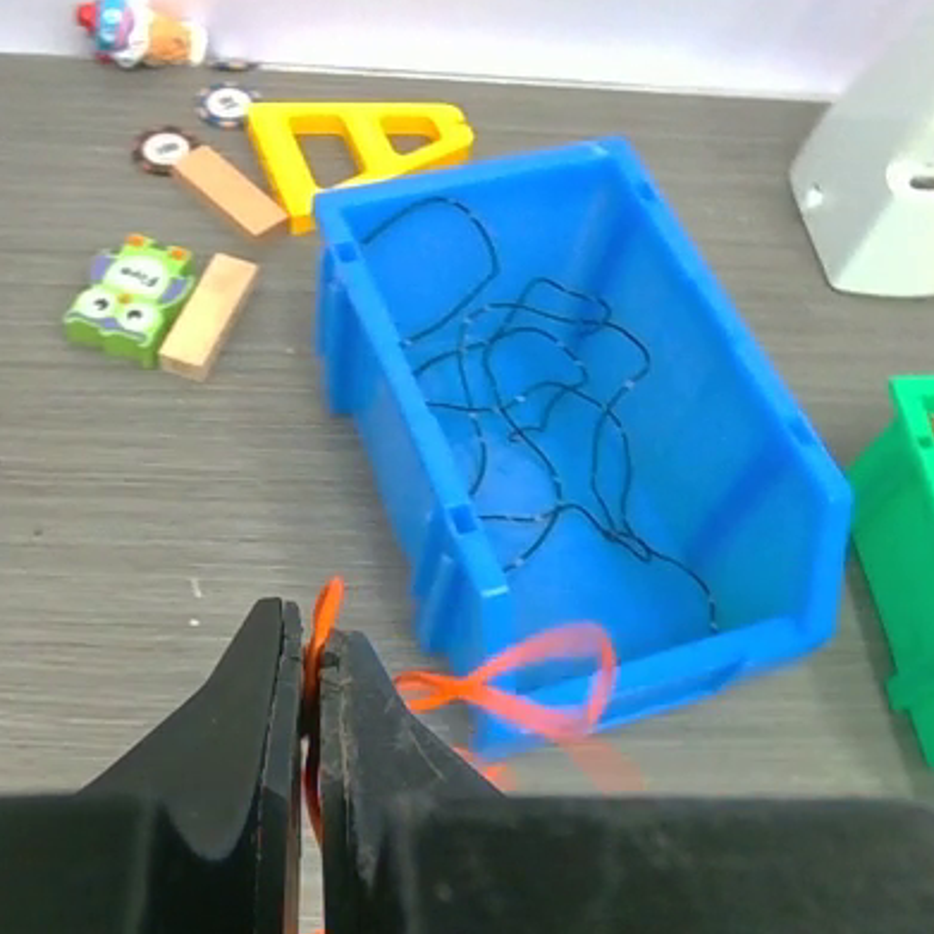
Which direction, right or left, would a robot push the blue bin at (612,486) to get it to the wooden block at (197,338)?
Left.
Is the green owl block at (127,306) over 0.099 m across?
No.
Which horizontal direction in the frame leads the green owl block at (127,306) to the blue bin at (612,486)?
Right.
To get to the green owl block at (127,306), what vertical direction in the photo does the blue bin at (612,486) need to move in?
Up.
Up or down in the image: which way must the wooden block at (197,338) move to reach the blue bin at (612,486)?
Down.
